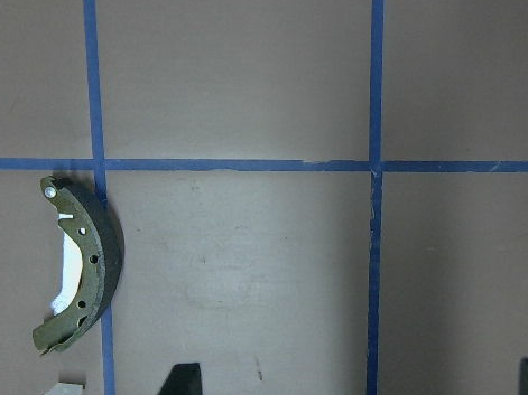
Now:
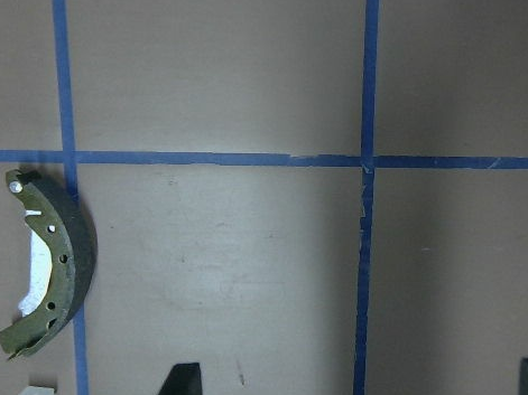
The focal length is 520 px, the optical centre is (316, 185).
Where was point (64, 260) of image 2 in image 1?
[94, 260]
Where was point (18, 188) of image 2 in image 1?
[52, 193]
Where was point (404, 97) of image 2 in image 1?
[409, 106]
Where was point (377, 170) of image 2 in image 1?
[385, 174]
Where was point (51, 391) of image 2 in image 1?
[79, 387]
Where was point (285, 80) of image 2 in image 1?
[298, 91]
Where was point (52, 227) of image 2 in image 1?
[83, 230]
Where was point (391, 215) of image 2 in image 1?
[399, 216]
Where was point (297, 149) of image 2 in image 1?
[310, 155]
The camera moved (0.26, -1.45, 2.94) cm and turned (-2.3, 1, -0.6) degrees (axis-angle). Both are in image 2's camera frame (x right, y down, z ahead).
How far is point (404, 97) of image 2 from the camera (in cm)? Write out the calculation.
In image 1: (409, 106)
Lens distortion: small
With the camera's turn undone = (409, 106) rotated by (2.3, -1, 0.6) degrees = (401, 86)
Shift in y = 86 - 97 = -11 px
Pixels from centre = 86 - 185 = -99 px
Depth = (focal length × move down - pixels from centre × move ahead) / shift = (520 × (-1.45) - (-99) × 2.94) / (-11) = (-754 - (-291.06)) / (-11) = -462.94 / (-11) = 42.1 cm
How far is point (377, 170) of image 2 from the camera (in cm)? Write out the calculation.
In image 1: (385, 174)
Lens distortion: small
With the camera's turn undone = (385, 174) rotated by (2.3, -1, 0.6) degrees = (376, 154)
Shift in y = 154 - 170 = -16 px
Pixels from centre = 154 - 185 = -31 px
Depth = (focal length × move down - pixels from centre × move ahead) / shift = (520 × (-1.45) - (-31) × 2.94) / (-16) = (-754 - (-91.14)) / (-16) = -662.86 / (-16) = 41.4 cm
